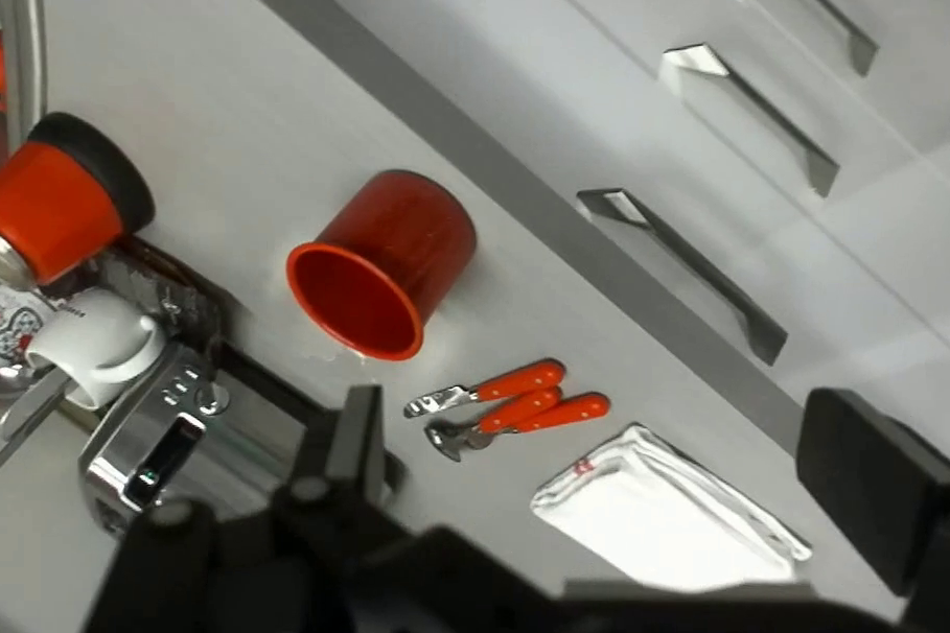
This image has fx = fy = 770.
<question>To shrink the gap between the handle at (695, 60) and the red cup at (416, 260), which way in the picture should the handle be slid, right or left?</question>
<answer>left</answer>
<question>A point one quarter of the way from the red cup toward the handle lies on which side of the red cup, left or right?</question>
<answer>right</answer>
